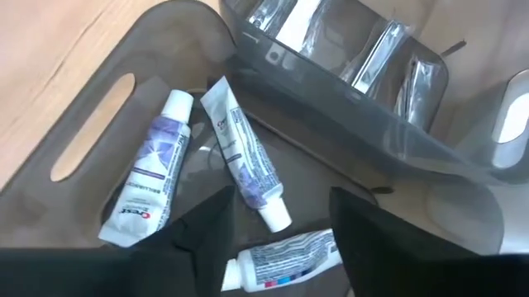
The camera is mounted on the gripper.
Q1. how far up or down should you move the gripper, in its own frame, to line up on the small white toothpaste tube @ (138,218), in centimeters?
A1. Down by 3.8 centimeters.

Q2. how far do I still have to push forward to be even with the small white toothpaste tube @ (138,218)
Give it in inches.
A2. 1.5 inches.

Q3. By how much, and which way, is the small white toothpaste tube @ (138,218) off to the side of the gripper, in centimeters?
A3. Left by 8.4 centimeters.

